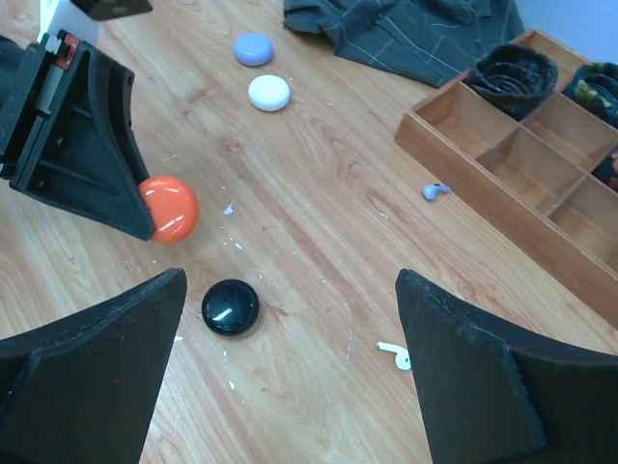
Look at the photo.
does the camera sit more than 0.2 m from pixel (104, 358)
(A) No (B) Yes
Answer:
A
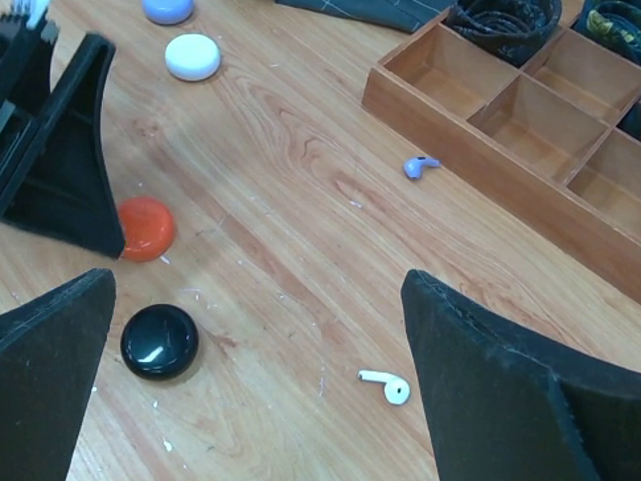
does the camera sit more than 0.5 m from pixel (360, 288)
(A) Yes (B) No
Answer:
B
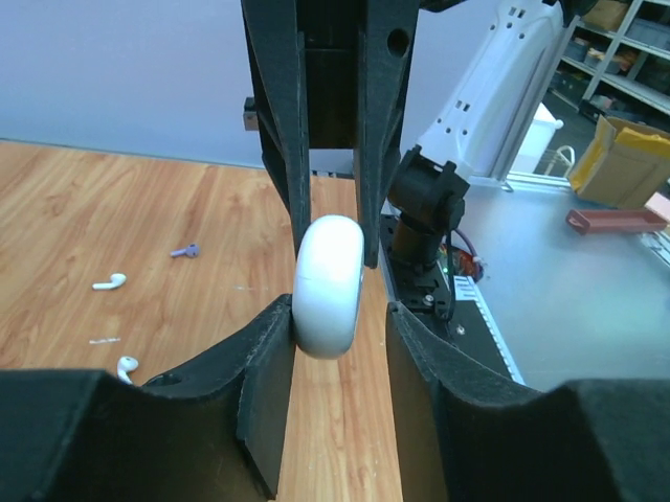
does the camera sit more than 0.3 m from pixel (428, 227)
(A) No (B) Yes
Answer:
B
